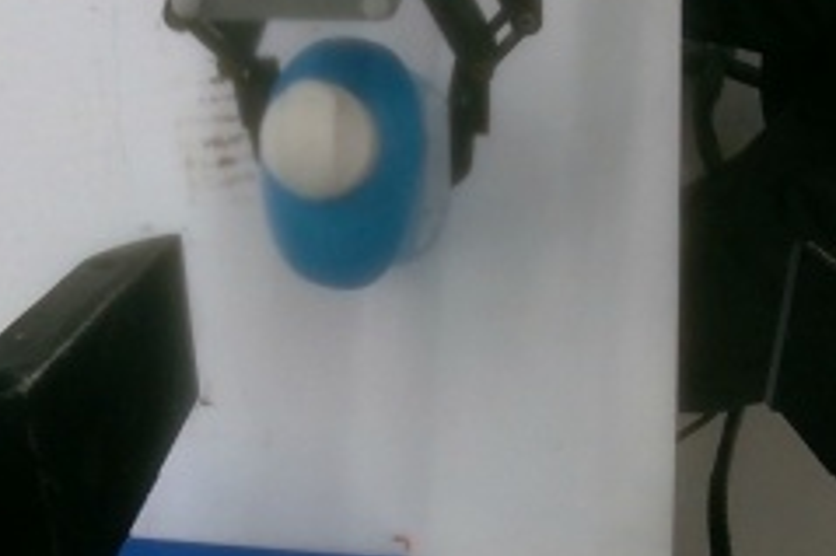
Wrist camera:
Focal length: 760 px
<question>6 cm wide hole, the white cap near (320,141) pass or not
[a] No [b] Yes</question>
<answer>b</answer>
